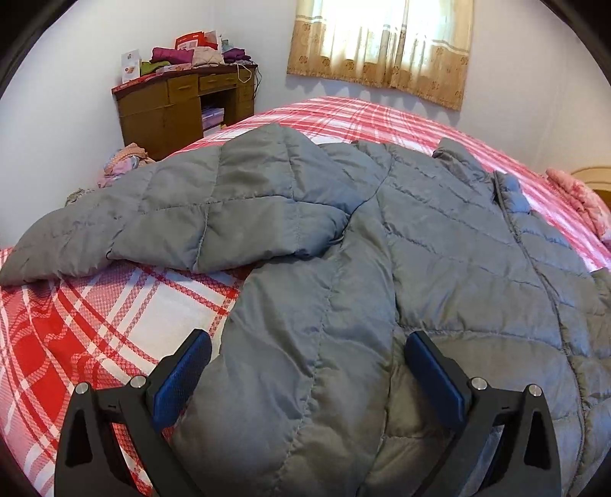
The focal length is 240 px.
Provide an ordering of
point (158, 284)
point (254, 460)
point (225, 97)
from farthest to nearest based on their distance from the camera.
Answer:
point (225, 97)
point (158, 284)
point (254, 460)

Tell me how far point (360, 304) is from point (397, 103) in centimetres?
215.0

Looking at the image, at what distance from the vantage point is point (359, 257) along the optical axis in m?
0.139

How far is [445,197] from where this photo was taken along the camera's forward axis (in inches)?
8.56

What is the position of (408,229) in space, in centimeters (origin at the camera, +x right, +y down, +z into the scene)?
(7.7, -2.5, 16.7)

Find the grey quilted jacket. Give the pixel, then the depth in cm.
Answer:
(438, 244), 16.2 cm

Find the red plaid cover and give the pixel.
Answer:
[95, 306]

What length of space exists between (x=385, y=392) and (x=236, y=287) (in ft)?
0.313

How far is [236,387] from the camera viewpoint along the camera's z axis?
0.080 m

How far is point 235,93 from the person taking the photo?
59.97 inches

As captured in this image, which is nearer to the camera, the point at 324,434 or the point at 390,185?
the point at 324,434

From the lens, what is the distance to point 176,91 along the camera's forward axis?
3.175 feet

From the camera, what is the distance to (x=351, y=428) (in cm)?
7.3

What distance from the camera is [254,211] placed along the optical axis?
5.73 inches

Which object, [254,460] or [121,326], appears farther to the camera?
[121,326]

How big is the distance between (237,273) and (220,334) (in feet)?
0.129

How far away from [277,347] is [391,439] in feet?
0.213

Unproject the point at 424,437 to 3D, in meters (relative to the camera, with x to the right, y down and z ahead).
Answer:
(0.050, 0.075, 0.070)

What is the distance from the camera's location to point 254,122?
0.386m
